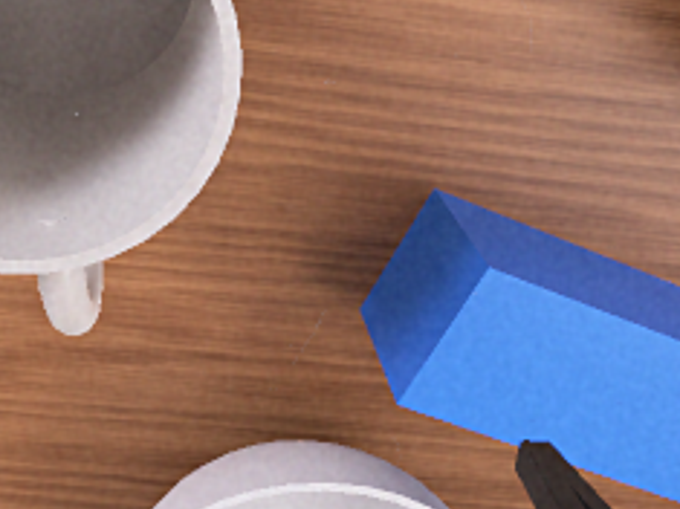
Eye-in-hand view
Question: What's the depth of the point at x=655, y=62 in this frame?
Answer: 0.268 meters.

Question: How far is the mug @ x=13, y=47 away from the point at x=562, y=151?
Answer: 0.167 meters.

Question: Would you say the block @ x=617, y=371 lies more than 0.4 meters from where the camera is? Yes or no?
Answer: No.

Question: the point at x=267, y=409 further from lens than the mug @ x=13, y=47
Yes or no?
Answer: Yes.

